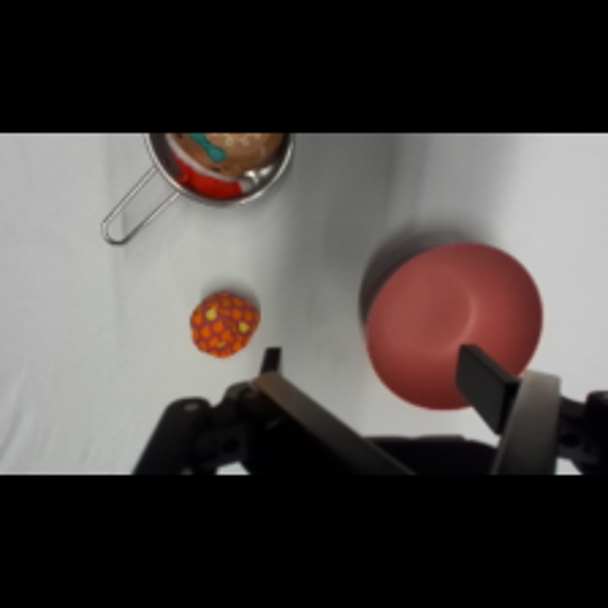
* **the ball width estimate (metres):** 0.064
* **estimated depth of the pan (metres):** 0.299
